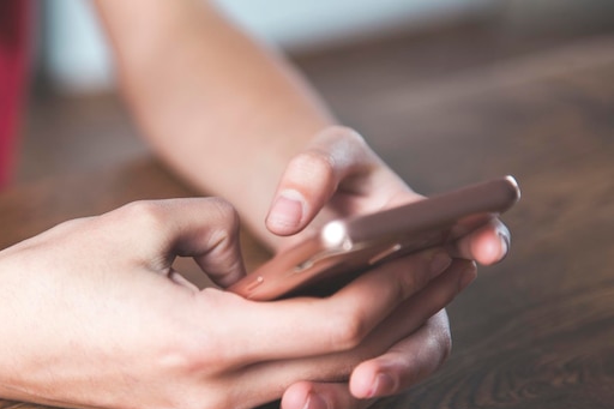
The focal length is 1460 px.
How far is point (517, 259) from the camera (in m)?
0.769
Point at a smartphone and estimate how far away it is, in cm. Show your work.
Location: (375, 241)
Edge pixels: (234, 292), (517, 188)
Size in pixels = sqrt((517 - 234)**2 + (292 - 188)**2) = 302 px
Physical size ~ 11.5 cm
Depth = focal length * physical size / size in pixels = 1460 * 11.5 / 302 = 55.6 cm
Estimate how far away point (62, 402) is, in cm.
62.4
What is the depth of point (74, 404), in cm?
62.3
